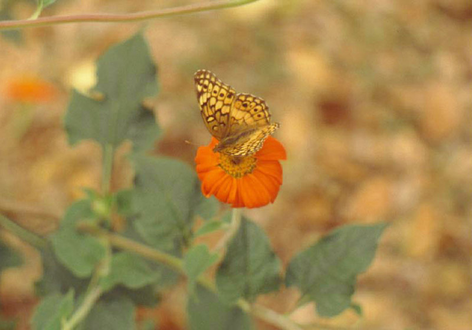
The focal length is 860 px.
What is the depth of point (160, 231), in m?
0.716
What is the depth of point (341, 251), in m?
0.689
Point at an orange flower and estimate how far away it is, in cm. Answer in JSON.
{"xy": [241, 175], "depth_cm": 58.5}
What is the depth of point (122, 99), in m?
0.763
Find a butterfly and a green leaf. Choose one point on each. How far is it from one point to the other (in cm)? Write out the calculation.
Butterfly: at (232, 116), depth ≈ 60.9 cm
Green leaf: at (117, 100), depth ≈ 76.4 cm
Gap in the image plane ≈ 10.5 cm
Depth gap = 76.4 - 60.9 = 15.5 cm
Total distance = √(gap in the image plane² + depth gap²) = √(10.5² + 15.5²) = 18.7 cm
